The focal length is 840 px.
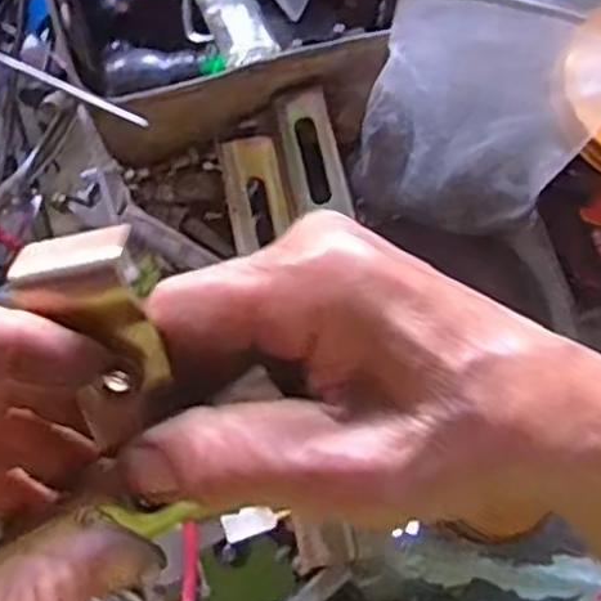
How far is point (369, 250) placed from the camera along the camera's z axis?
190 mm

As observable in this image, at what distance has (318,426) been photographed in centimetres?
19.0

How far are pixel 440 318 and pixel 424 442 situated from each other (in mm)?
28

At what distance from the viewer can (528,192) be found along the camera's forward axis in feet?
1.132

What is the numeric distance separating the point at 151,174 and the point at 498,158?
156 mm

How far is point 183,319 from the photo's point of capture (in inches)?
7.83

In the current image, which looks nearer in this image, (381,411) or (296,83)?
(381,411)

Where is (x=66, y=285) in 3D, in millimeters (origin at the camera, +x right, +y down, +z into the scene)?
(-54, -4, 192)

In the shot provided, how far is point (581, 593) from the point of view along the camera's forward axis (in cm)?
35.3

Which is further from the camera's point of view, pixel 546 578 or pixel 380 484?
pixel 546 578

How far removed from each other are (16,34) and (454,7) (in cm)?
21.3

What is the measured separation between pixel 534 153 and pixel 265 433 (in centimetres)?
20.2

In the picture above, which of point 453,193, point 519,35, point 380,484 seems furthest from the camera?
point 453,193

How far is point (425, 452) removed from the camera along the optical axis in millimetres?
187

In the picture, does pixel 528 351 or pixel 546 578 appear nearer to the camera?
pixel 528 351

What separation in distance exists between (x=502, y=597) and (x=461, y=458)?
191mm

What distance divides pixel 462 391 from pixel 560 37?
186 millimetres

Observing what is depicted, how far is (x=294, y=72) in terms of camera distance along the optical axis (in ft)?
1.170

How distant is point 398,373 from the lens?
7.40 inches

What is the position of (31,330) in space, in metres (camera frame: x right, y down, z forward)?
(-0.060, 0.006, 0.186)

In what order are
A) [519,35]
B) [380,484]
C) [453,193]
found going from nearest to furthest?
[380,484]
[519,35]
[453,193]

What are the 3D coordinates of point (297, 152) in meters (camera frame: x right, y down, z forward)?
(-0.001, -0.064, 0.362)

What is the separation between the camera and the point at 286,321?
18.8 cm
